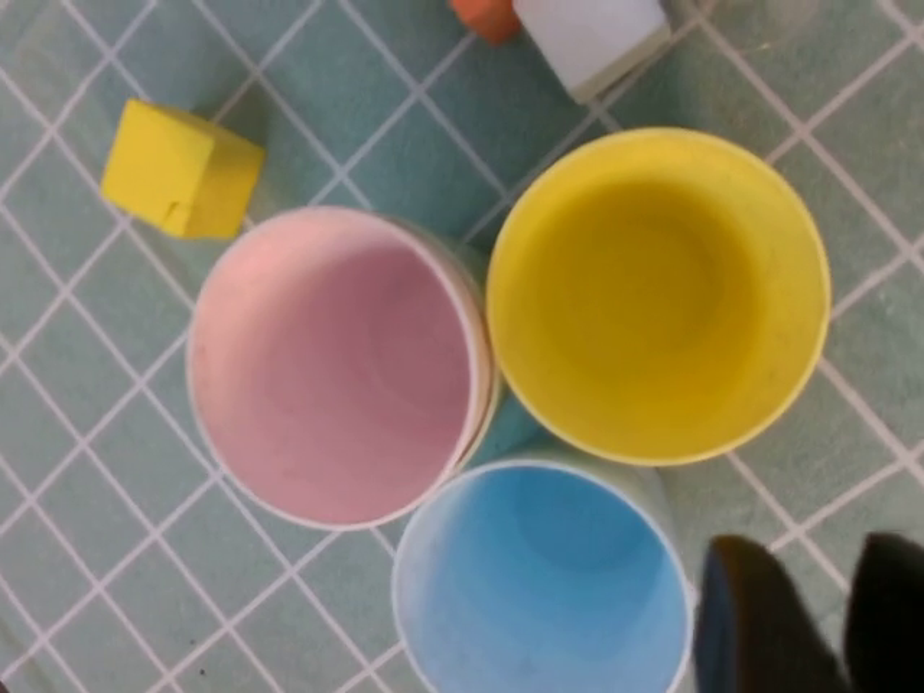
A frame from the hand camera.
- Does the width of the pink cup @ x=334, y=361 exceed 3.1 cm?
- yes
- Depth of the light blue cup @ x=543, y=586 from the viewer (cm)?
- 28 cm
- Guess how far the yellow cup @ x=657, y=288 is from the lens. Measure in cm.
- 28 cm
